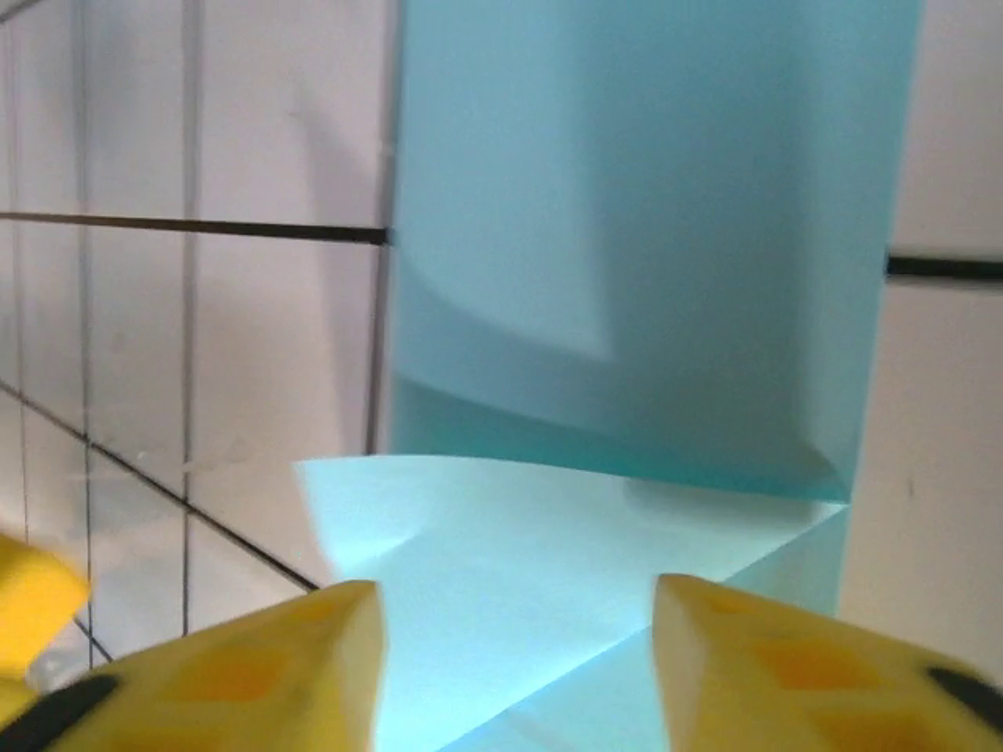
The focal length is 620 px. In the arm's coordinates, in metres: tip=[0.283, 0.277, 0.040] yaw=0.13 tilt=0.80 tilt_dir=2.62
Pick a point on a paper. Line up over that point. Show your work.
Paper: pixel (513, 571)
Going straight down, the gripper lands at: (609, 564)
Gap right in the image ≈ -0.023 m
Gap up in the image ≈ -0.005 m
Image right, in the arm's axes = (cos(yaw), sin(yaw)) = (cos(0.13), sin(0.13)) = (0.992, 0.130)
Image up, in the arm's axes = (-sin(yaw), cos(yaw)) = (-0.130, 0.992)
Move = gap right * image right + gap up * image up = -0.023 * (0.992, 0.130) + (-0.005) * (-0.130, 0.992) = (-0.022, -0.008) m
Goal = tip + move = (0.283, 0.277) + (-0.022, -0.008) = (0.261, 0.269) m
Length of the move = sqrt((-0.022)^2 + (-0.008)^2) = 0.023 m
Lined up before the move (within 0.02 m)? 0.023 >= 0.02, so no
